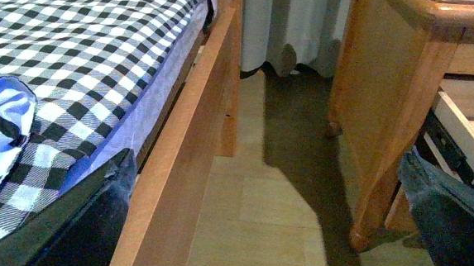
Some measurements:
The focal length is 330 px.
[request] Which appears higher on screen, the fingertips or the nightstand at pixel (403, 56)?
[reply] The nightstand at pixel (403, 56).
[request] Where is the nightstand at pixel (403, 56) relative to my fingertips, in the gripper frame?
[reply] 225 mm to the right, 115 mm down, 346 mm forward.
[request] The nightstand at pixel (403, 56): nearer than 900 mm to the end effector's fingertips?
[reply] Yes.
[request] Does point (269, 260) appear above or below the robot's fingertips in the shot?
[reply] Below.
